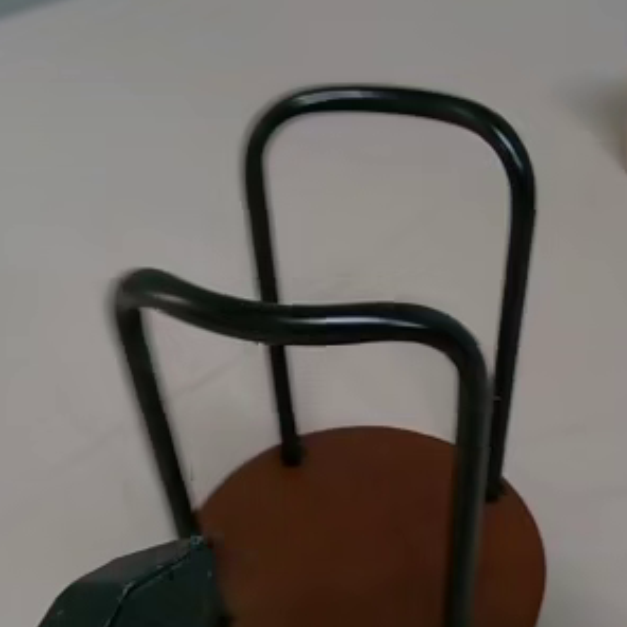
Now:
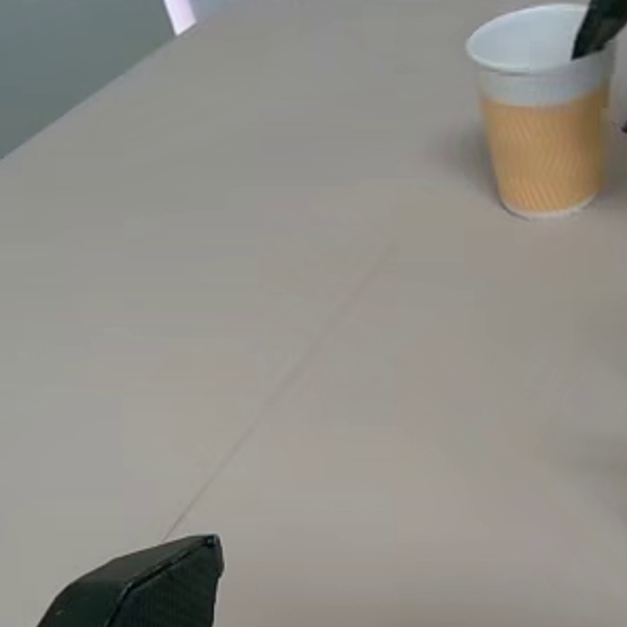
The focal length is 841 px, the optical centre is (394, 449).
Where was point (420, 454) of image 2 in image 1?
hidden
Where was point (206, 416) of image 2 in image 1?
hidden
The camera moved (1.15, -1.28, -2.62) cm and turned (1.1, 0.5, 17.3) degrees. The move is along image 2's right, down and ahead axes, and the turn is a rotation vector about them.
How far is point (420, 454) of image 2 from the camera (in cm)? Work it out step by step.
In image 1: hidden, so can't triangulate
Depth ~ 31.7 cm
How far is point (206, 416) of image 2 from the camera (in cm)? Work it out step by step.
In image 1: hidden, so can't triangulate
Depth ~ 35.5 cm
